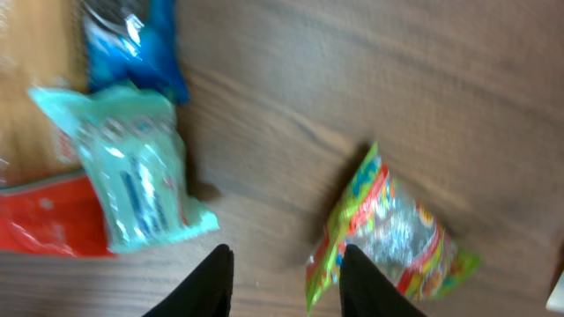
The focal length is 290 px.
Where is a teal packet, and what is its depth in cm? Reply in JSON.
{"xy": [118, 121], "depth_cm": 16.3}
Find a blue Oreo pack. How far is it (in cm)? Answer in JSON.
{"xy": [129, 29], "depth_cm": 15.9}
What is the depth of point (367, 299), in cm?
6.8
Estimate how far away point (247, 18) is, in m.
0.198
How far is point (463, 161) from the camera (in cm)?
26.7
